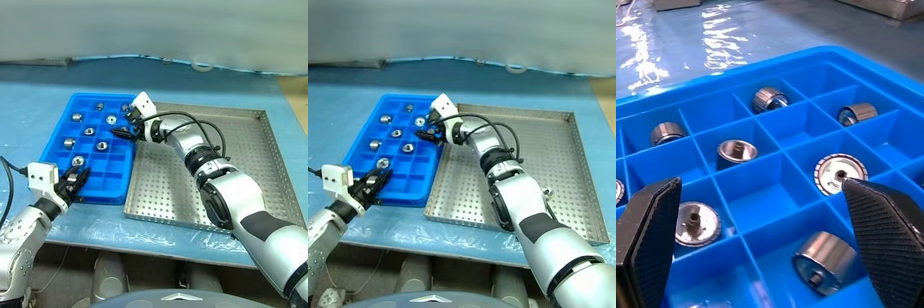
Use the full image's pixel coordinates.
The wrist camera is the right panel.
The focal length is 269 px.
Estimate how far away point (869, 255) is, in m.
0.084
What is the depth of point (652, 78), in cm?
40.2
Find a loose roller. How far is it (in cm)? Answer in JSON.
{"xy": [824, 261], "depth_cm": 14.0}
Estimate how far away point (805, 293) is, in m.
0.154
